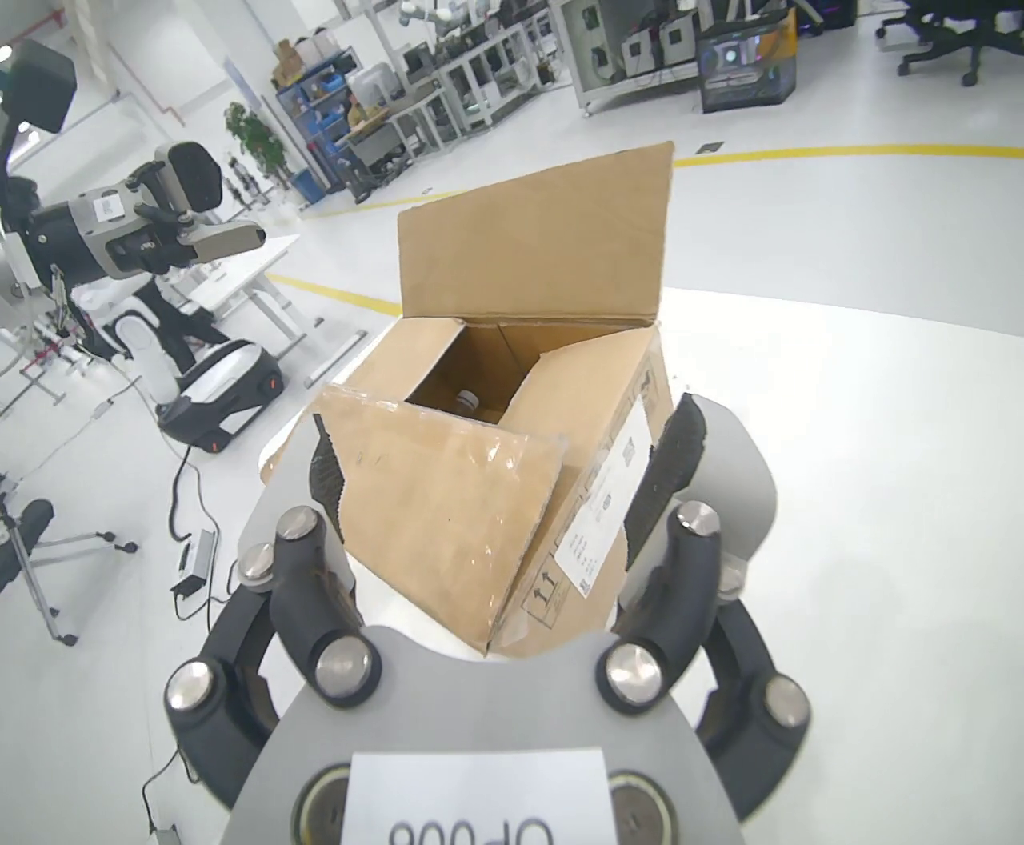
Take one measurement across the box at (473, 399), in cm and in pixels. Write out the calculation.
True span ≈ 33.9 cm
Edges: (317, 399), (670, 399)
Span in pixels = 670 - 317 = 353 px
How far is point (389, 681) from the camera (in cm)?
5.7
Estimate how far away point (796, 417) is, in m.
0.344
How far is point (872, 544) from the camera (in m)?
0.260
